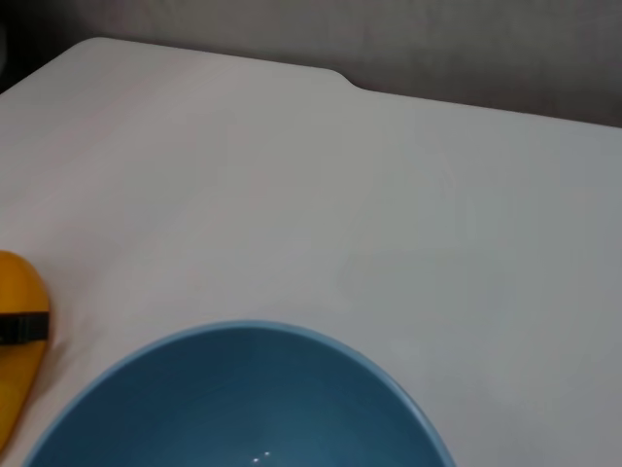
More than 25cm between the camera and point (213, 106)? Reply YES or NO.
YES.
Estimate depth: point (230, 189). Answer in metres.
0.489m.
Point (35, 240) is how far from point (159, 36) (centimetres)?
36.9cm.
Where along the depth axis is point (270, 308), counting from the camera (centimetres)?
38.0cm.
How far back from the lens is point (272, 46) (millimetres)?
646mm.
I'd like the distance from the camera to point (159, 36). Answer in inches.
29.7in.
